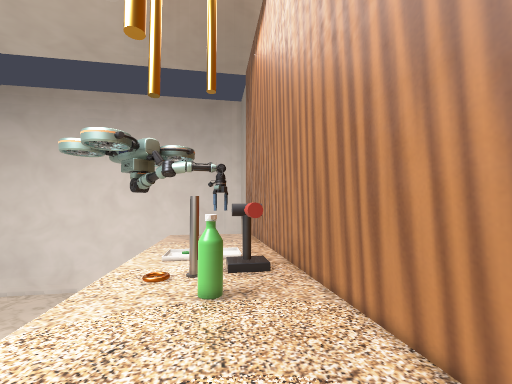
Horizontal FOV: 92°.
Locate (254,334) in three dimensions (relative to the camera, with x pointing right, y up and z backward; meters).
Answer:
(-0.003, -0.269, -0.466)

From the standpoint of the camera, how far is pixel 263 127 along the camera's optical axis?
170.1cm

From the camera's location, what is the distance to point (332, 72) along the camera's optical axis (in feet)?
2.329

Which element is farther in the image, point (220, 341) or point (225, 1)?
point (225, 1)

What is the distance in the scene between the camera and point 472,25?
0.325m

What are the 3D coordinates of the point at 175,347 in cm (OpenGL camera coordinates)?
(-13.8, -26.6, -42.3)

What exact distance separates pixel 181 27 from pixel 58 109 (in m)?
2.403

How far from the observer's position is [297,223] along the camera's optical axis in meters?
0.995

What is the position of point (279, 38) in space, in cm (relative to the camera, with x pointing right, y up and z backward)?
(12.3, 80.6, -129.8)

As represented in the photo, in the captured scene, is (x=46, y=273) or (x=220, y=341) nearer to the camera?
(x=220, y=341)

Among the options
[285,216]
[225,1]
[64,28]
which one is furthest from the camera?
[64,28]

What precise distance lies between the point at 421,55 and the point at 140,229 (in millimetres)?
3730

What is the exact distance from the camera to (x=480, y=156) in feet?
1.029

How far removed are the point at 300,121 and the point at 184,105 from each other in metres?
3.200

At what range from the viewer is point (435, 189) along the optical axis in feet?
1.236

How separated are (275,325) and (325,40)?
797 millimetres

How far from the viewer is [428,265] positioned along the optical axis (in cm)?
38.8

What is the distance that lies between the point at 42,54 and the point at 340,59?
339.0 centimetres

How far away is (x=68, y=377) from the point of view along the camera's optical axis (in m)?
0.349

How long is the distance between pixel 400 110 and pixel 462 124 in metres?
0.127

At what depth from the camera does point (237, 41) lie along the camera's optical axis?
2.447m

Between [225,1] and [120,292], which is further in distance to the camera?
[225,1]

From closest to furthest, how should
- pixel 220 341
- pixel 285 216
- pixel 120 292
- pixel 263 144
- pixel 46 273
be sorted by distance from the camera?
1. pixel 220 341
2. pixel 120 292
3. pixel 285 216
4. pixel 263 144
5. pixel 46 273
